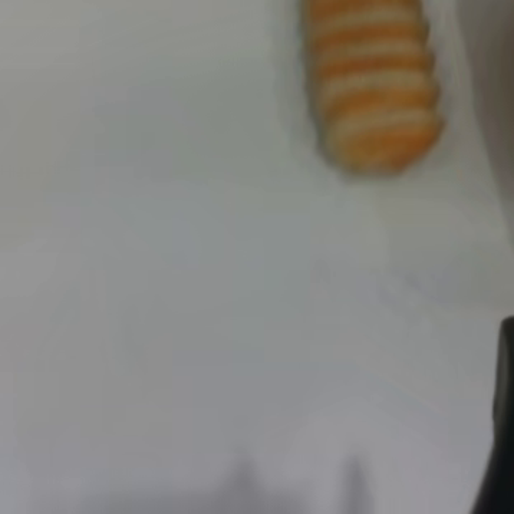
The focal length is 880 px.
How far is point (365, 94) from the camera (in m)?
0.42
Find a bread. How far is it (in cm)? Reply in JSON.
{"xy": [371, 58], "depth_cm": 43.3}
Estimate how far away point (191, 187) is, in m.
0.43
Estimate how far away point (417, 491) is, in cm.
39.7
